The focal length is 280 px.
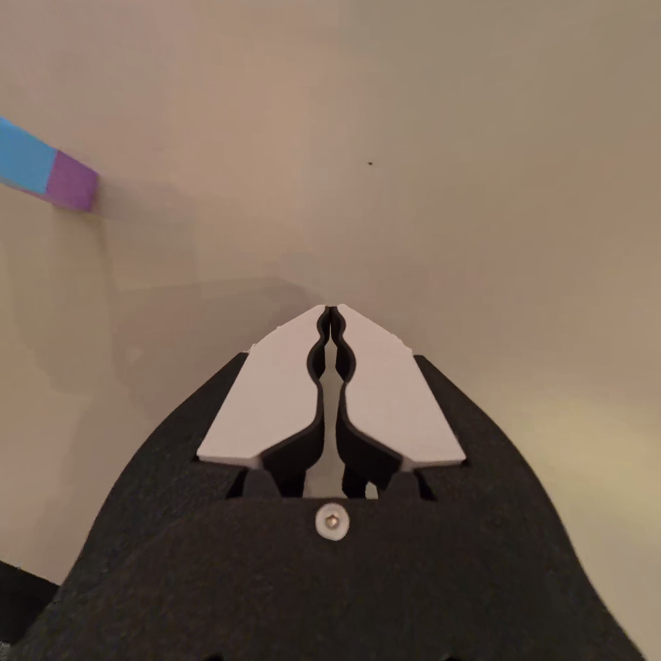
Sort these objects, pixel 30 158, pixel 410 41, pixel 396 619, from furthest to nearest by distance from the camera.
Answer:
pixel 410 41 > pixel 30 158 > pixel 396 619

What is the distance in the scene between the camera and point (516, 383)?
16.0 centimetres

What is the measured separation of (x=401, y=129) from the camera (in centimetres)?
16.2

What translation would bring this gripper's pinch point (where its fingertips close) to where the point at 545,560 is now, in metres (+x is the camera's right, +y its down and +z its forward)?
(0.037, 0.051, -0.095)

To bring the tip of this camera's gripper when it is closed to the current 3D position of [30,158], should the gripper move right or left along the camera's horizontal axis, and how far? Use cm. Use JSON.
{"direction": "left", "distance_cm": 14.8}

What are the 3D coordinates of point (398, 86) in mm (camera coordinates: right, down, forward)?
(40, -142, 161)

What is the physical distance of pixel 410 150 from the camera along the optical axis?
0.530ft

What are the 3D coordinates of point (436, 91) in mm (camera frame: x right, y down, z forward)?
(61, -138, 160)

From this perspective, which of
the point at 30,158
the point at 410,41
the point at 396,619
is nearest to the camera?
the point at 396,619

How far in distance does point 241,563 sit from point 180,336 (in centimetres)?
15.2

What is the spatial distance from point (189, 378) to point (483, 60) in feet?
0.830

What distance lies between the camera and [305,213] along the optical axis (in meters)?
0.165

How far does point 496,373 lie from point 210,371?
170mm

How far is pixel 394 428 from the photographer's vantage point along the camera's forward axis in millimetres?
70

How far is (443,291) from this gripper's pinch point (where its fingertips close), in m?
0.069

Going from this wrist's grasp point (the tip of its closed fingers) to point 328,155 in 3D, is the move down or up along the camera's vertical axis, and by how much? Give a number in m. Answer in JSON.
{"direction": "up", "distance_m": 0.093}

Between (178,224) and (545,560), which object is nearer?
(545,560)

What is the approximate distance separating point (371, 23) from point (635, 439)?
0.925 feet

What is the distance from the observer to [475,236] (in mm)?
160

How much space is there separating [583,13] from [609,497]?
27.2 cm

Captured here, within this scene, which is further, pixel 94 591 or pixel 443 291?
pixel 443 291

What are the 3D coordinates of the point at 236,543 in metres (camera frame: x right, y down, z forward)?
(-0.016, 0.036, 0.046)

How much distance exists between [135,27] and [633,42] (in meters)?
0.287

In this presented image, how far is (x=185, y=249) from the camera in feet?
0.555

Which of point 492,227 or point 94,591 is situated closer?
point 94,591

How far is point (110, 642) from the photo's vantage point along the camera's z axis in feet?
0.121

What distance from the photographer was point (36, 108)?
0.172 meters
